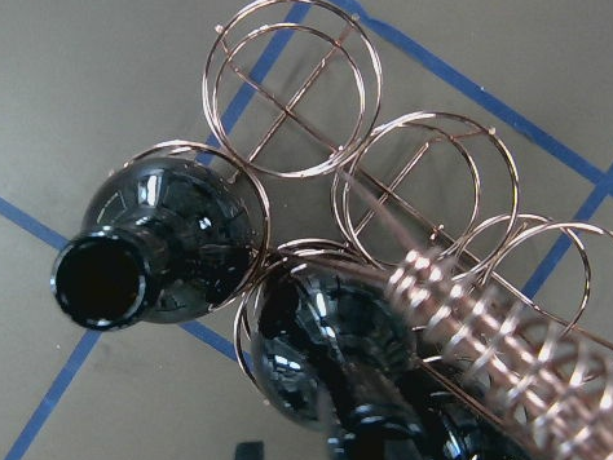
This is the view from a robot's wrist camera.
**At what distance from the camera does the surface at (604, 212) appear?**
About 41.3 cm

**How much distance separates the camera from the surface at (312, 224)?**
About 40.7 cm

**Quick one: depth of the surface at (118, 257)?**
About 15.2 cm

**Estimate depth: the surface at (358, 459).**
About 15.5 cm

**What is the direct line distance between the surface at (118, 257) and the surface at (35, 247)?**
About 28.7 cm

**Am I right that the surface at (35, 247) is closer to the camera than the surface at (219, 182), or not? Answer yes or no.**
No

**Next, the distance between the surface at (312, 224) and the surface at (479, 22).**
About 17.0 cm

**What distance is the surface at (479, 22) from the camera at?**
About 39.8 cm

